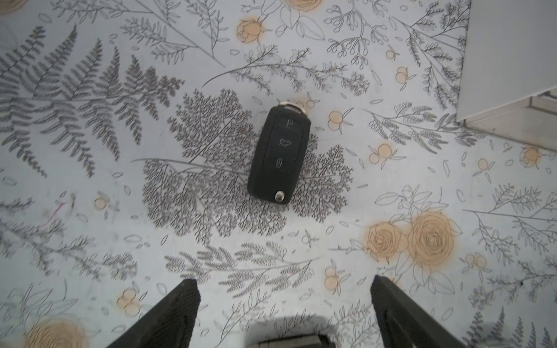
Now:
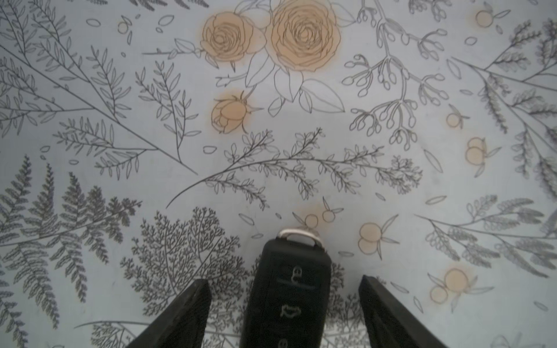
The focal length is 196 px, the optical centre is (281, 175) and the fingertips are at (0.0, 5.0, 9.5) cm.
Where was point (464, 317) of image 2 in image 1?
[388, 172]
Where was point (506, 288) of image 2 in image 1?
[413, 157]
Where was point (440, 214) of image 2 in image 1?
[378, 110]
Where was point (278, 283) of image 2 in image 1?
[278, 126]
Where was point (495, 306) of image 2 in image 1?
[406, 167]
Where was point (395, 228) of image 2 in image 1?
[351, 116]
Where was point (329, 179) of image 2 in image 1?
[312, 81]
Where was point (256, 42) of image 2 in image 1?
out of view
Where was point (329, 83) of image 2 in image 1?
[316, 20]
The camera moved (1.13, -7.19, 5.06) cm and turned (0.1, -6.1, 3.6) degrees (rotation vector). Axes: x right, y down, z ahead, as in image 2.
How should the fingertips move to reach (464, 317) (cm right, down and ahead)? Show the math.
Match in image 1: (388, 172)
Lens distortion: small
Corrected for the turn = (388, 172) rotated by (-0.1, 6.1, -3.6) degrees = (416, 164)
Disparity in y = 164 − 317 = -153 px
Pixels from centre = 164 − 175 = -11 px
Depth = (focal length × move down − pixels from centre × move ahead) ÷ disparity = (196 × (-7.19) − (-11) × 5.06) ÷ (-153) = (-1409.24 − (-55.66)) ÷ (-153) = -1353.58 ÷ (-153) = 8.8 cm
Right of the camera ≈ 8.3 cm
Down from the camera ≈ 6.0 cm
From the fingertips = (right, down, depth) − fingertips = (8.3, 6.0, 8.8) − (0.0, 5.0, 9.5) = (8.3, 1.0, -0.7) cm
Would the fingertips close on that exact spot? no
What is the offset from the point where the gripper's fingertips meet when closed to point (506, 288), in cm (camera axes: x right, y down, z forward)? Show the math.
Match in image 1: (413, 157)
Lens distortion: small
Corrected for the turn = (413, 157) rotated by (-0.1, 6.1, -3.6) degrees = (444, 146)
Disparity in y = 146 − 288 = -142 px
Pixels from centre = 146 − 175 = -29 px
Depth = (focal length × move down − pixels from centre × move ahead) ÷ disparity = (196 × (-7.19) − (-29) × 5.06) ÷ (-142) = (-1409.24 − (-146.74)) ÷ (-142) = -1262.5 ÷ (-142) = 8.9 cm
Right of the camera ≈ 10.2 cm
Down from the camera ≈ 4.8 cm
From the fingertips = (right, down, depth) − fingertips = (10.2, 4.8, 8.9) − (0.0, 5.0, 9.5) = (10.2, -0.2, -0.6) cm
Would the fingertips close on that exact spot? no
